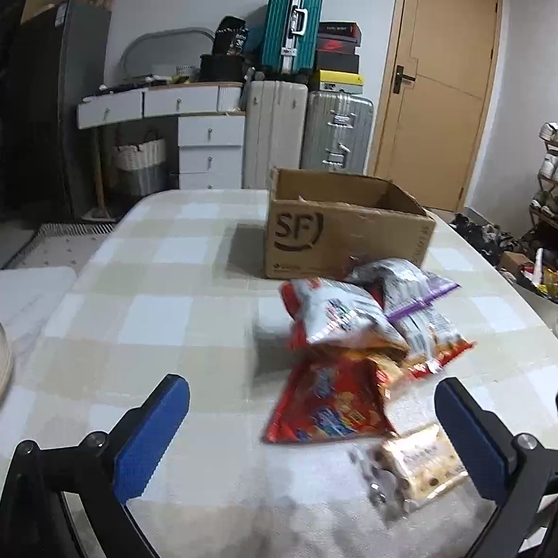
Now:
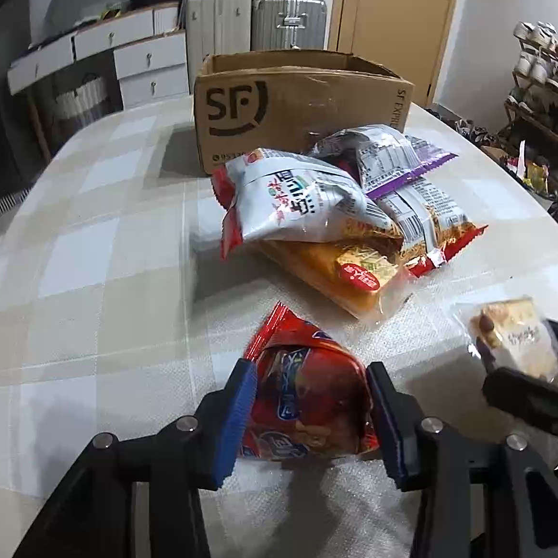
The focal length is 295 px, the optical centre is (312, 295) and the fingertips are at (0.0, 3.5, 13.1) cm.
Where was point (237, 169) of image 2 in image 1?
[303, 291]
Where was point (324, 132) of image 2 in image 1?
[362, 258]
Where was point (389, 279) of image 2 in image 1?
[395, 378]
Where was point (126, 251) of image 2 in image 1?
[199, 327]
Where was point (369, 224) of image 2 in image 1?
[386, 340]
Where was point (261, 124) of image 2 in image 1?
[315, 246]
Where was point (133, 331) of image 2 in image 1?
[207, 388]
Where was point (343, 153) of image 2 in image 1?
[375, 280]
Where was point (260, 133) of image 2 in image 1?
[314, 252]
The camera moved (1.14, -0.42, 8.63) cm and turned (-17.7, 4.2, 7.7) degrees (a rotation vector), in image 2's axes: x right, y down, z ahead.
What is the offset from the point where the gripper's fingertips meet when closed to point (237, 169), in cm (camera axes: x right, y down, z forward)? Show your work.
Same point in image 1: (303, 291)
Lens distortion: too large to triangulate
Estimated depth ≈ 16.1 cm
Right of the camera ≈ -4.5 cm
Down from the camera ≈ -7.5 cm
From the fingertips = (right, down, depth) - fingertips = (-4.5, -7.5, 16.1) - (0.0, 3.5, 13.1) = (-4.5, -11.0, 3.0) cm
Between the fingers? no
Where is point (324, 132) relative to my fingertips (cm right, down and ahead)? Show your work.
Same point in image 1: (362, 258)
Lens distortion: too large to triangulate
Estimated depth ≈ 27.8 cm
Right of the camera ≈ 1.3 cm
Down from the camera ≈ -17.2 cm
From the fingertips = (right, down, depth) - fingertips = (1.3, -17.2, 27.8) - (0.0, 3.5, 13.1) = (1.3, -20.7, 14.7) cm
Between the fingers? no
